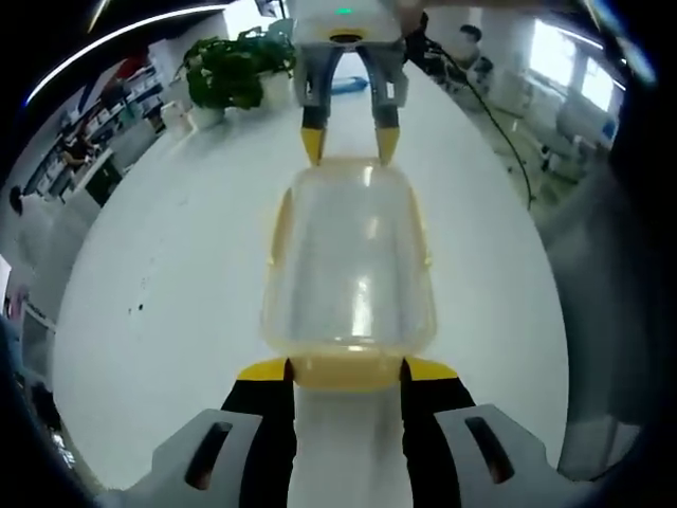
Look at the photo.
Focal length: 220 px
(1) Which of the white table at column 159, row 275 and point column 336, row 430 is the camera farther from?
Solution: The white table at column 159, row 275.
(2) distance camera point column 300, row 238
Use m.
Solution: 0.24 m.
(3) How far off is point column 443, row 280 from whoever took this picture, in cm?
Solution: 22 cm.
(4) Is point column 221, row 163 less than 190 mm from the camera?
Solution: No.
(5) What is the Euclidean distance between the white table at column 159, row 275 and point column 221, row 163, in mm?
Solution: 261 mm.
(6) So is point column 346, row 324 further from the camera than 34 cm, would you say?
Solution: No.
